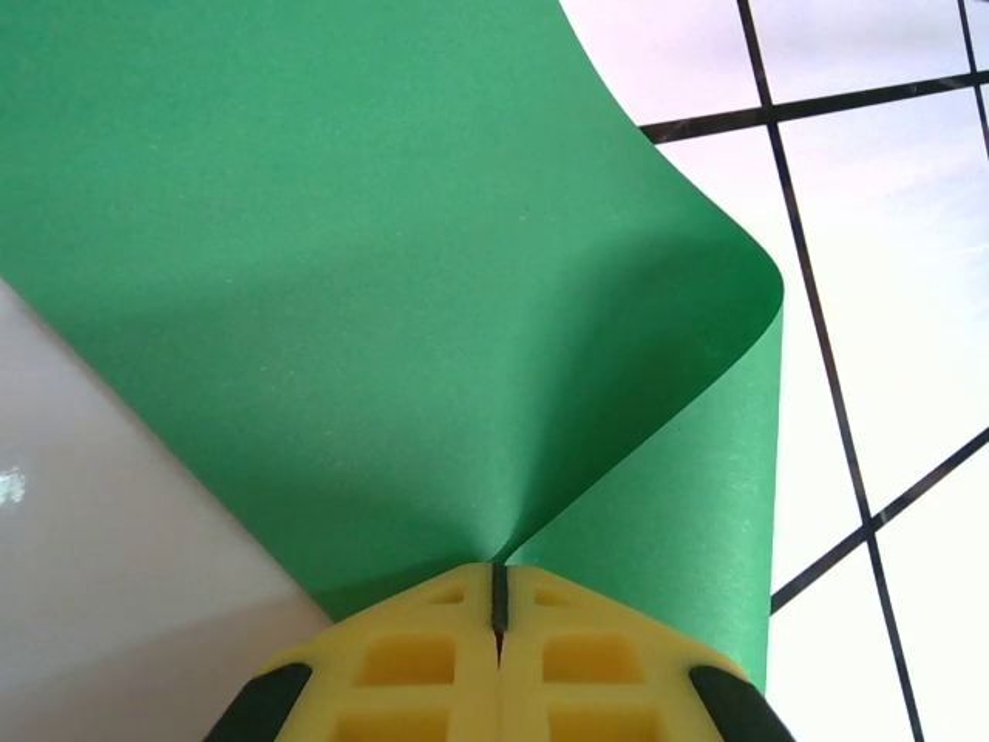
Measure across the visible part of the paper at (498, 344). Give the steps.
Actual size ≈ 11.0 cm
Opposite edges: (71, 344), (779, 344)
Size in the image = 779 − 71 = 708 px
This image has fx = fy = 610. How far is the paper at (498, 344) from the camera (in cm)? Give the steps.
Depth = focal length × actual size ÷ size in the image = 610 × 11.0 ÷ 708 = 9.5 cm
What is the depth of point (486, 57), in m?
0.100
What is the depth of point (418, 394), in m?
0.092
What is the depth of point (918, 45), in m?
0.167
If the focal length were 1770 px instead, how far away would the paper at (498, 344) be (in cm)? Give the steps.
Depth = focal length × actual size ÷ size in the image = 1770 × 11.0 ÷ 708 = 27.5 cm
